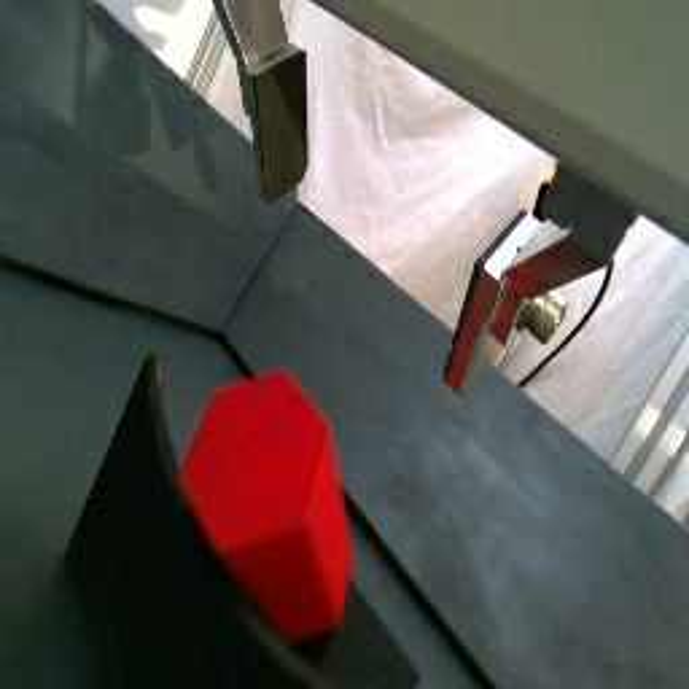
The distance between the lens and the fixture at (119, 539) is 16 cm.
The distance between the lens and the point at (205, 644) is 13 cm.
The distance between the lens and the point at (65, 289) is 34 cm.
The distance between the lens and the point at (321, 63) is 79 cm.
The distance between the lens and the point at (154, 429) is 15 cm.
